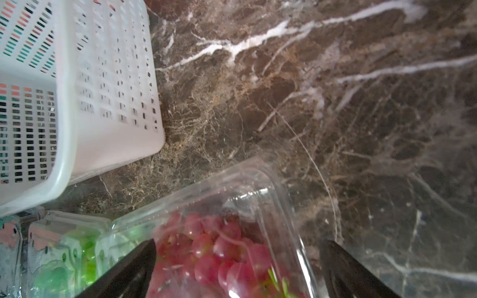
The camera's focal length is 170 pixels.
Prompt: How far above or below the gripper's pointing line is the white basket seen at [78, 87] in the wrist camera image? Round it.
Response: 3 inches up.

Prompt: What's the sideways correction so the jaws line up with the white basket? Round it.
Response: 4 inches left.

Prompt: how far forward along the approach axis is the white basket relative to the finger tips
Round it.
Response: Roughly 2 inches.

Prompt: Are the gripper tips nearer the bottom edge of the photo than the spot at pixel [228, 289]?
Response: No.

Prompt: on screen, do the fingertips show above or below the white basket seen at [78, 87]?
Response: Below.

